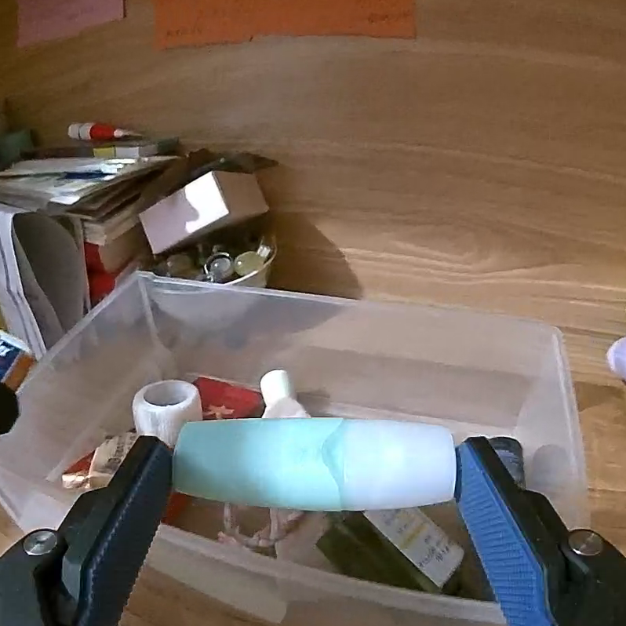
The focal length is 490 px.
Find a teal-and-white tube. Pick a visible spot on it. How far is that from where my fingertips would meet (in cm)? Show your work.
Where the fingertips would meet: at (312, 458), depth: about 12.9 cm
Teal-and-white tube: at (314, 464), depth: about 11.2 cm
Forward = object depth - fingertip depth = 11.2 - 12.9 = -1.7 cm
Right of the fingertips: about 0.0 cm
Down from the fingertips: about -0.3 cm
Total distance = sqrt(forward^2 + right^2 + down^2) = sqrt((-1.7)^2 + 0.0^2 + (-0.3)^2) = 1.7 cm
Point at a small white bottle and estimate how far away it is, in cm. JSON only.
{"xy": [281, 398], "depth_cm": 28.1}
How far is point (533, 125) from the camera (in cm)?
28.5
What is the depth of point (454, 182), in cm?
32.8
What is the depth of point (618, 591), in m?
0.06
